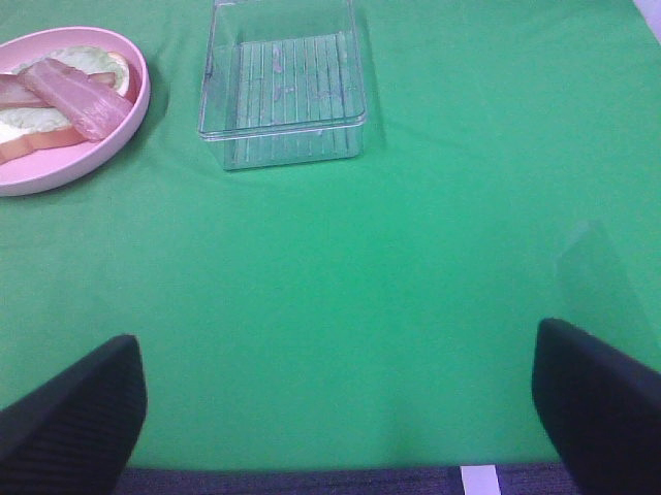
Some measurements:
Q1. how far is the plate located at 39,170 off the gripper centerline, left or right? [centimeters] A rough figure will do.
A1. Left by 24 cm

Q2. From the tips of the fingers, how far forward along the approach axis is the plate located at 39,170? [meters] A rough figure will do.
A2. Approx. 0.34 m

